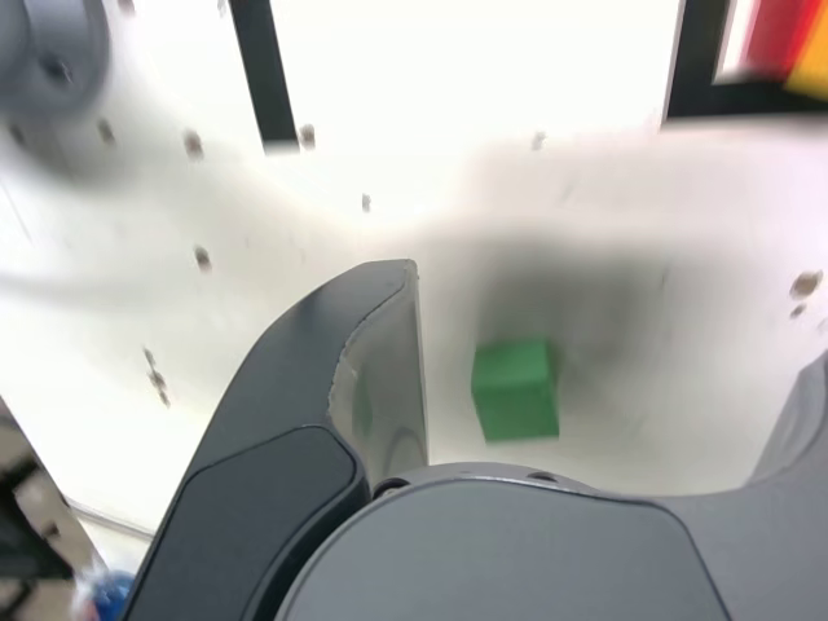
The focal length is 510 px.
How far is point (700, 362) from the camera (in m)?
0.269
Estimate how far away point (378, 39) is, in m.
0.221
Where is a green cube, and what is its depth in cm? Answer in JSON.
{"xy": [515, 374], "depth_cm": 26.6}
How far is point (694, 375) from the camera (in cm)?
27.4
